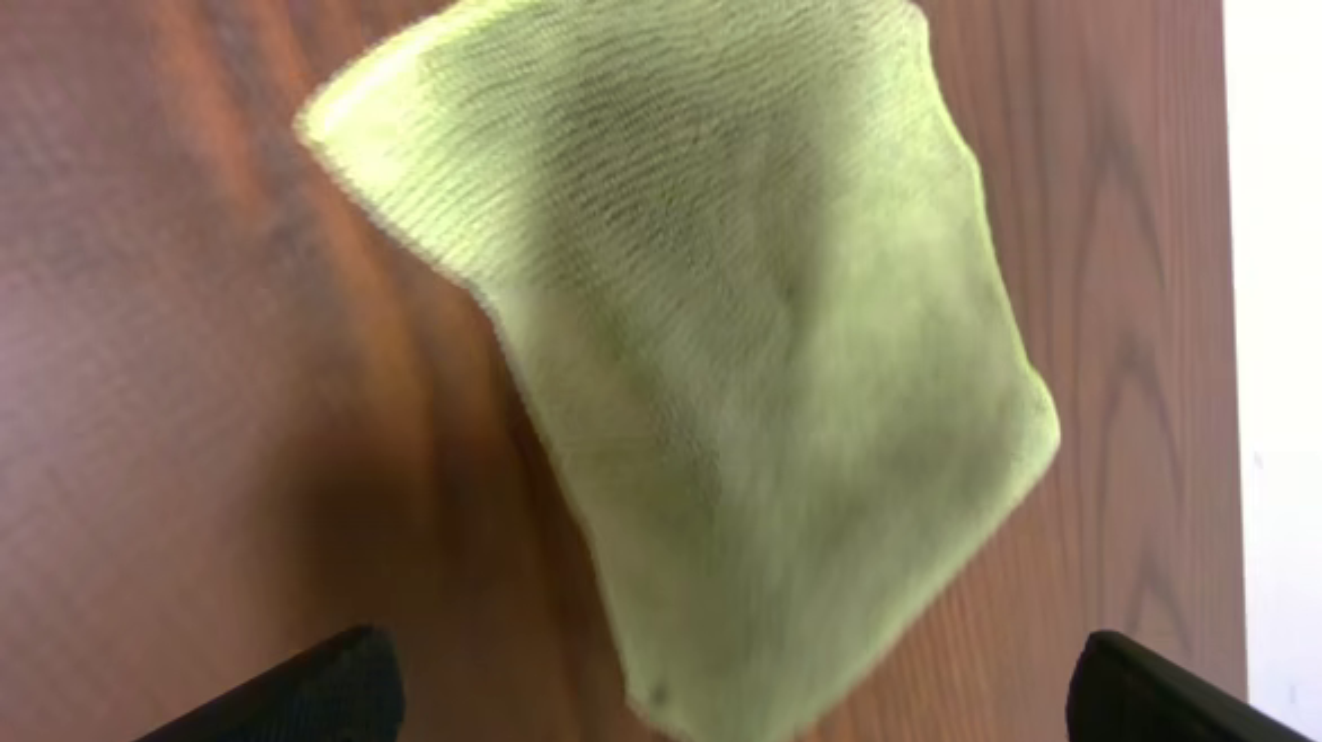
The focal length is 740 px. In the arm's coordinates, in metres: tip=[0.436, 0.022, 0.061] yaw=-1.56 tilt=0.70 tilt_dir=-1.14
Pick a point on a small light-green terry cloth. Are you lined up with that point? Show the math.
Small light-green terry cloth: at (673, 168)
Where the gripper would land, going straight down: (510, 515)
Gap right in the image ~ 0.038 m
Gap up in the image ~ 0.072 m
Image right, in the arm's axes = (cos(yaw), sin(yaw)) = (cos(-1.56), sin(-1.56)) = (0.011, -1.000)
Image up, in the arm's axes = (-sin(yaw), cos(yaw)) = (1.000, 0.011)
Move = gap right * image right + gap up * image up = 0.038 * (0.011, -1.000) + 0.072 * (1.000, 0.011) = (0.072, -0.037) m
Goal = tip + move = (0.436, 0.022) + (0.072, -0.037) = (0.508, -0.015) m
Distance to move = sqrt(0.072**2 + (-0.037)**2) = 0.081 m
Lined up (within 0.02 m)? 0.081 >= 0.02, so no
